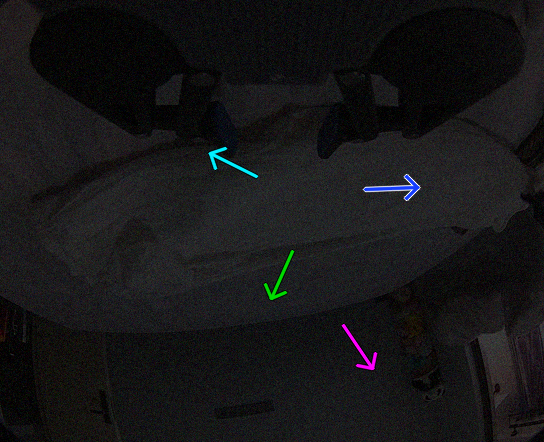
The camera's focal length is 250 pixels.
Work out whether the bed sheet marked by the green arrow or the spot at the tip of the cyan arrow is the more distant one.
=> The bed sheet marked by the green arrow is the farther one.
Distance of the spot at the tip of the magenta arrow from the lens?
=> Depth: 173.7 cm.
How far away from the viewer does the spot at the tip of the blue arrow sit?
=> About 34.7 cm from the camera.
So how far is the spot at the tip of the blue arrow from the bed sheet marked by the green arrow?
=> Roughly 51.1 cm.
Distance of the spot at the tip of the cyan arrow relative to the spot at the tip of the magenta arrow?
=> I'd say 221.7 cm.
